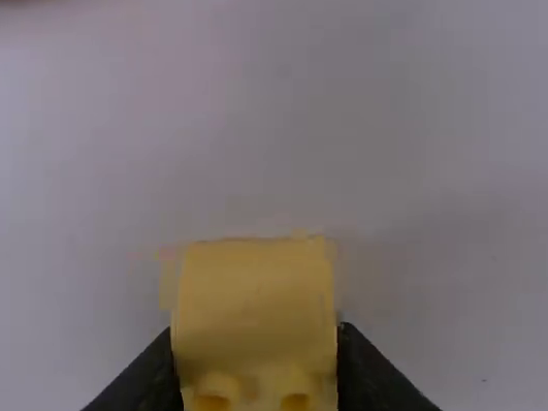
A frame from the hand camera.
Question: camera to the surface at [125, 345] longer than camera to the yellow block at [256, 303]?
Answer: Yep

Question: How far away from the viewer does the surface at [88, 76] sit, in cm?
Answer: It's roughly 7.5 centimetres from the lens.

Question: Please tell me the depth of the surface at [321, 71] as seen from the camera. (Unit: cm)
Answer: 7.3 centimetres from the camera.

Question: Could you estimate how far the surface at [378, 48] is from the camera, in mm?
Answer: It's 71 millimetres away.

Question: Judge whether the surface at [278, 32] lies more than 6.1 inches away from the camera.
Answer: Nope

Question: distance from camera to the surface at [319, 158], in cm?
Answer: Around 8.0 centimetres.

